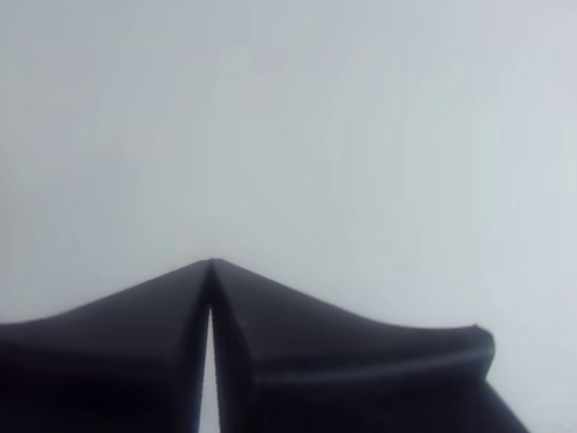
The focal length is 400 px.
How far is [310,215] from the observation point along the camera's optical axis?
0.511 metres

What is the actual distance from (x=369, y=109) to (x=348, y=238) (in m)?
0.165

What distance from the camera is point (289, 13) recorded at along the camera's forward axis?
47.3 cm

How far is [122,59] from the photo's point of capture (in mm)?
483

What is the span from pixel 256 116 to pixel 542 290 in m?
0.506

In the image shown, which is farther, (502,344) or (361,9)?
(502,344)

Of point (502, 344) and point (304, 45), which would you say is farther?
point (502, 344)

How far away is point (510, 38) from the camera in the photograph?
46.9cm

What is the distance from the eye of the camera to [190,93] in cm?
49.0

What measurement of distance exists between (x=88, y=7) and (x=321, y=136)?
0.383 m

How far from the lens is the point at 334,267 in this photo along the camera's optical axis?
0.522 meters

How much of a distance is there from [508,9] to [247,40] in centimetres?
38.6

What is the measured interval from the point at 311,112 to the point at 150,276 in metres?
0.308

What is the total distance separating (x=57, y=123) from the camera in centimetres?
49.7

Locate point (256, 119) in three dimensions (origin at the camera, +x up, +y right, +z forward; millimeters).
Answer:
(121, -38, 493)

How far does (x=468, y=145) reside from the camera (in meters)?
0.494

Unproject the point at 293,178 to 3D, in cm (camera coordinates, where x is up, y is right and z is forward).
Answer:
(4.7, 0.6, 50.4)

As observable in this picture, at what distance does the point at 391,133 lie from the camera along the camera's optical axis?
49.4 centimetres

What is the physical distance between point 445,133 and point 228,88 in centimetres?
28.9

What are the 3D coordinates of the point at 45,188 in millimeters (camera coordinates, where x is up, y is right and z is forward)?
(33, -354, 512)
